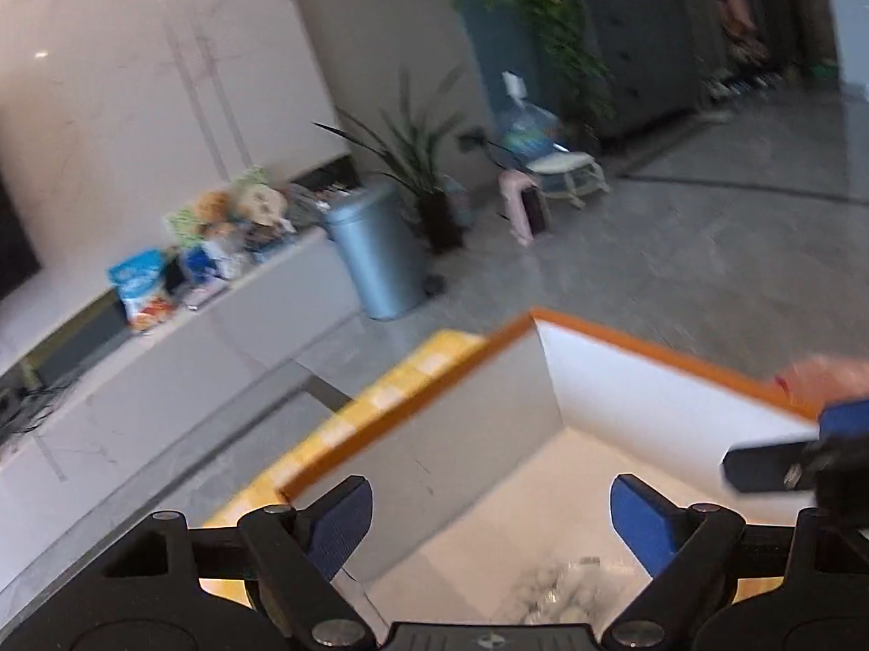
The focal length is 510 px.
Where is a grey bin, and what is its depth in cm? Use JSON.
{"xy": [383, 256], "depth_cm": 150.4}
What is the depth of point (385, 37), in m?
1.76
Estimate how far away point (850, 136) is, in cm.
201.5
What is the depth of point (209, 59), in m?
1.33
